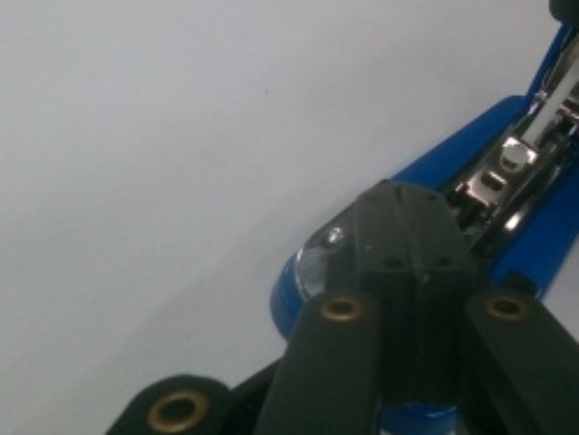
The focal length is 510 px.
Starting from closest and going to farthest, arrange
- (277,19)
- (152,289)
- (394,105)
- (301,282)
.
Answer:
(301,282) → (152,289) → (394,105) → (277,19)

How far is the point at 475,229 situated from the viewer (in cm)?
12.1

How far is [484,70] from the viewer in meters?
0.212

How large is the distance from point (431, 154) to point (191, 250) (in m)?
0.079

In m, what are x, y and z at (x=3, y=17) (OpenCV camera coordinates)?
(-0.110, -0.078, 0.204)

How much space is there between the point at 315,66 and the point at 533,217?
10.7 cm

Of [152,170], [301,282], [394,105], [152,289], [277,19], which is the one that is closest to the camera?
[301,282]

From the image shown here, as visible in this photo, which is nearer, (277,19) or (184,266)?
(184,266)

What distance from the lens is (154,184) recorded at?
0.512 ft

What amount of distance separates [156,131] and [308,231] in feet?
0.206

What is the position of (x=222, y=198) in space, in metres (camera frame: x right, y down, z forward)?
(-0.020, -0.006, 0.155)

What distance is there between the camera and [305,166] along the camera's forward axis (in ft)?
0.546

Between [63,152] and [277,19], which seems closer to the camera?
[63,152]

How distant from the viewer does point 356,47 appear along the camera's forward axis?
214 millimetres

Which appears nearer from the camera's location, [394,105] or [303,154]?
[303,154]

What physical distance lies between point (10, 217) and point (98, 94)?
0.056 metres

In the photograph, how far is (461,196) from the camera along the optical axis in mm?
129

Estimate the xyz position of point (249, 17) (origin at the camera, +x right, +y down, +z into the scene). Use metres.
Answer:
(-0.017, -0.088, 0.222)

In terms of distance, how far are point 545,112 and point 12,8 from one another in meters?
0.205

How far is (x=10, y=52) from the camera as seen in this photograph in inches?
7.50

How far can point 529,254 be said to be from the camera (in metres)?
0.135

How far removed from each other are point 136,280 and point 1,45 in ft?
0.386

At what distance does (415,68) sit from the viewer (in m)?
0.208
